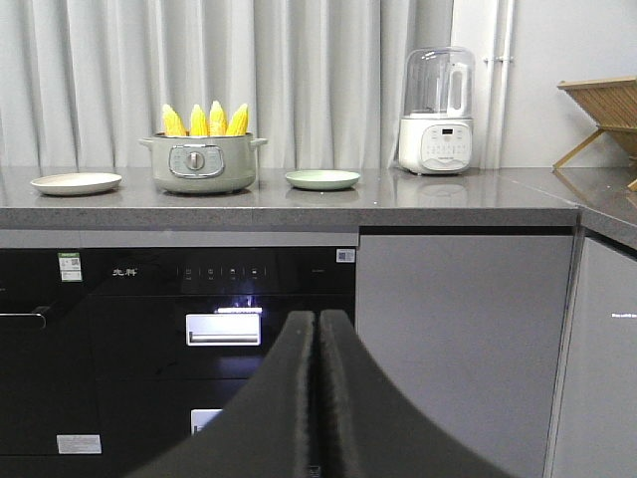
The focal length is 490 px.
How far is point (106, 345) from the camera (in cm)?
110.0
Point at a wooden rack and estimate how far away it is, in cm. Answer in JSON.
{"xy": [602, 114], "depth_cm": 145.8}
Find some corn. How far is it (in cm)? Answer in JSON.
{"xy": [198, 122], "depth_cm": 124.4}
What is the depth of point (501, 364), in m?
1.085
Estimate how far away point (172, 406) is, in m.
1.145
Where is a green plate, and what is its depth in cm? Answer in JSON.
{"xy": [323, 179], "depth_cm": 125.4}
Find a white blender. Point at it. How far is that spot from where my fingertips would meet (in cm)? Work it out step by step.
Where the fingertips would meet: pixel (321, 346), depth ≈ 12.0 cm
White blender: pixel (437, 114), depth ≈ 139.2 cm
Forward = object depth - fingertip depth = 139.2 - 12.0 = 127.2 cm
Right of the fingertips ≈ 32.7 cm
Down from the fingertips ≈ -33.7 cm
Total distance = √(forward² + right² + down²) = √(127.2² + 32.7² + (-33.7)²) = 135.6 cm
